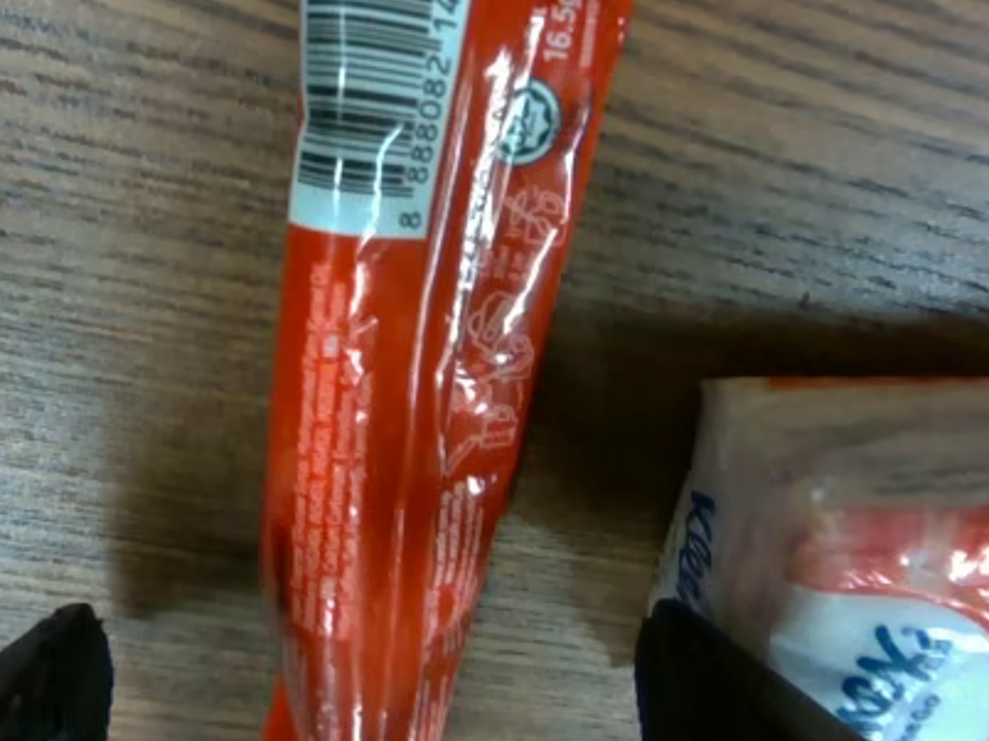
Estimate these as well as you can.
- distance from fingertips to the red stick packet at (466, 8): 70 millimeters
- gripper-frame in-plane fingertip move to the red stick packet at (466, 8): 9 millimeters right, then 69 millimeters up
